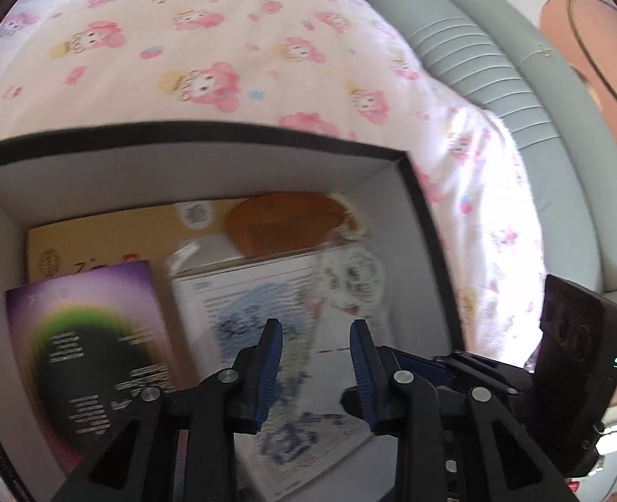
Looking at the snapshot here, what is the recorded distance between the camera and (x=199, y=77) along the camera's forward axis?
0.669 feet

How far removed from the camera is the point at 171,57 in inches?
7.55

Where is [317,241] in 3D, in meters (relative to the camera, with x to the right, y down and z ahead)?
(0.006, -0.007, 0.186)

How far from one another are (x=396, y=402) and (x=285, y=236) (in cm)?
13.0

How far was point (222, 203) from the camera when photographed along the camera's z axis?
0.17m

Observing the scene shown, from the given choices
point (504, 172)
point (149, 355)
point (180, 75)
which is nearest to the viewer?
point (149, 355)

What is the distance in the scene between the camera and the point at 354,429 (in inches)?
6.25

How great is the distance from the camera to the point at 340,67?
33.4 centimetres

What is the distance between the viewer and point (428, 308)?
16.2 cm

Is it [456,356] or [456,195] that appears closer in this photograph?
[456,356]

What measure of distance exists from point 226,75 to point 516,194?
19.30 inches

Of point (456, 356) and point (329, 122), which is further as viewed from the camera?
point (329, 122)

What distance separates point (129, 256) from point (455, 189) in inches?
15.05

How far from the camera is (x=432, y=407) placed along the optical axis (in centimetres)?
5.7

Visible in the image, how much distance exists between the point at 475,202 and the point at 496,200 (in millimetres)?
58

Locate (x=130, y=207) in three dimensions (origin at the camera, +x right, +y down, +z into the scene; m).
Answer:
(-0.111, -0.029, 0.135)

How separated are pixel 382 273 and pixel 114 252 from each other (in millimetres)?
183

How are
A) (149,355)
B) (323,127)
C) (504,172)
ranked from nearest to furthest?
1. (149,355)
2. (323,127)
3. (504,172)

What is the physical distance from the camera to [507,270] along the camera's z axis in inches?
12.71

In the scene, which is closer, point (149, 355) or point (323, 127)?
point (149, 355)

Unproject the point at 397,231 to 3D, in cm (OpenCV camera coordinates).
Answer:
(6.2, -1.4, 17.7)

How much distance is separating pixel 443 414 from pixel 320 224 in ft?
0.50

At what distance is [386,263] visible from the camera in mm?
189
